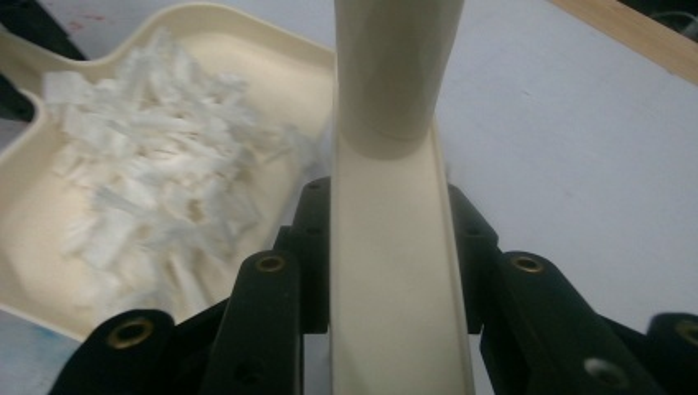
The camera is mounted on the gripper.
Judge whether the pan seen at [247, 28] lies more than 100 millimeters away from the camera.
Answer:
yes
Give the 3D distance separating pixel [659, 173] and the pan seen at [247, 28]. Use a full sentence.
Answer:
Going straight from pixel [659, 173] to the pan seen at [247, 28] covers 250 millimeters.
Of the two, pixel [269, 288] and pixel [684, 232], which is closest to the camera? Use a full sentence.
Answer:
Depth-wise, of pixel [269, 288] and pixel [684, 232], the nearer is pixel [269, 288].
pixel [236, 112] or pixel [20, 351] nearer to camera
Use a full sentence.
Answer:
Between pixel [20, 351] and pixel [236, 112], the nearer to the camera turns out to be pixel [20, 351].
